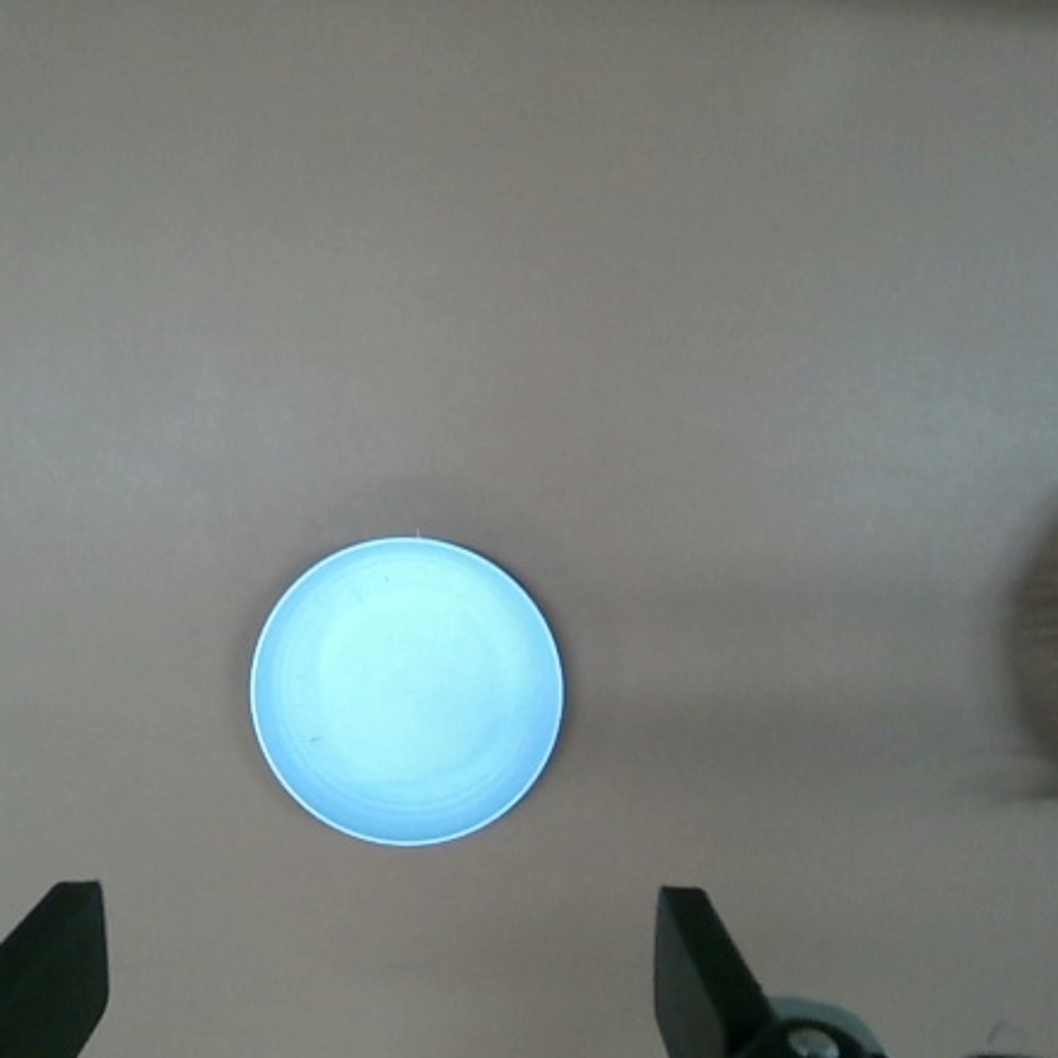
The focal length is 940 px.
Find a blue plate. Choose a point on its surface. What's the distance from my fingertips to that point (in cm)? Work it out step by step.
Where the fingertips would meet: pixel (380, 941), depth ~ 16.4 cm
Blue plate: pixel (410, 688), depth ~ 60.9 cm
Ahead = object depth - fingertip depth = 60.9 - 16.4 = 44.5 cm
Right of the fingertips ~ -0.8 cm
Down from the fingertips ~ 0.2 cm
Distance = sqrt(ahead**2 + right**2 + down**2) = sqrt(44.5**2 + (-0.8)**2 + 0.2**2) = 44.5 cm
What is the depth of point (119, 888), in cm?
63.5
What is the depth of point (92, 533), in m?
0.613
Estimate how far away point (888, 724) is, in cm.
61.3
